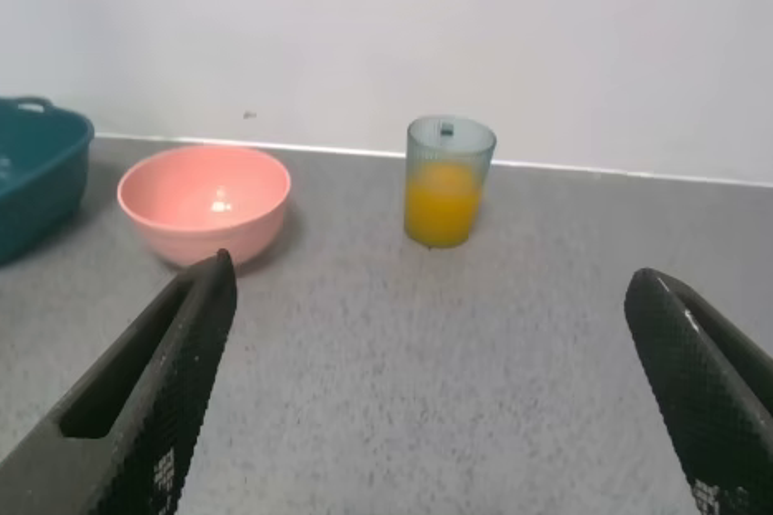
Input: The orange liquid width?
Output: 6.9 cm
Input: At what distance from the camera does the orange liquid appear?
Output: 51.0 cm
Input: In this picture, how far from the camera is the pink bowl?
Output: 53.7 cm
